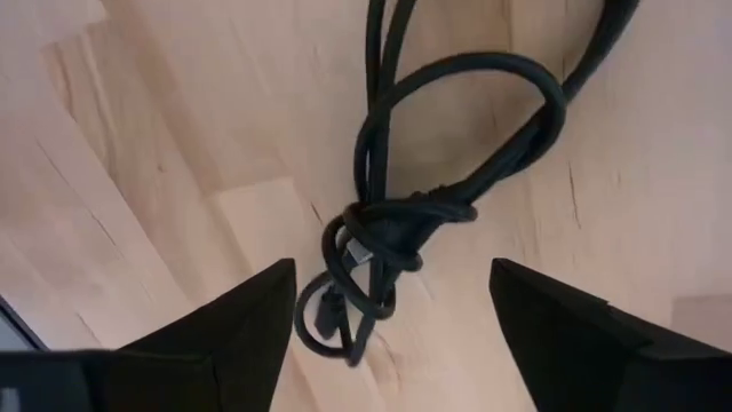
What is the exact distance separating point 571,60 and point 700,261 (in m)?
0.090

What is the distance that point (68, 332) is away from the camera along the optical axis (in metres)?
0.242

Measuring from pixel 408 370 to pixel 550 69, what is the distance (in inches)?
5.90

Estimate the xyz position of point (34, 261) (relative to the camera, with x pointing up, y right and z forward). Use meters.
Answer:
(-0.031, -0.190, 0.215)

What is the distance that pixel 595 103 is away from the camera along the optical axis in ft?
0.390

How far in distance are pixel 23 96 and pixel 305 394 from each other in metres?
0.204

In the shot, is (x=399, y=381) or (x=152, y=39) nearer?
(x=152, y=39)

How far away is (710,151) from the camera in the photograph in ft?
0.387

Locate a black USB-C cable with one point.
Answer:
[399, 218]

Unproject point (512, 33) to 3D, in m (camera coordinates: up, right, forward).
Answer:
(0.054, 0.047, 0.115)

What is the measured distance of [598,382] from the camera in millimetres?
67

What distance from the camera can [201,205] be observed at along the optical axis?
0.563ft

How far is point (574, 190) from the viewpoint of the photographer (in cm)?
13.3

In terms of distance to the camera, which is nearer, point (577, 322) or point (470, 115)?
point (577, 322)

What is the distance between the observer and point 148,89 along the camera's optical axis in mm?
151

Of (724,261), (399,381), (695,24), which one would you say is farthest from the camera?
(399,381)

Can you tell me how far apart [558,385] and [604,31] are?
9.7cm

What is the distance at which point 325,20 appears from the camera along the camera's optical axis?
12.5 cm
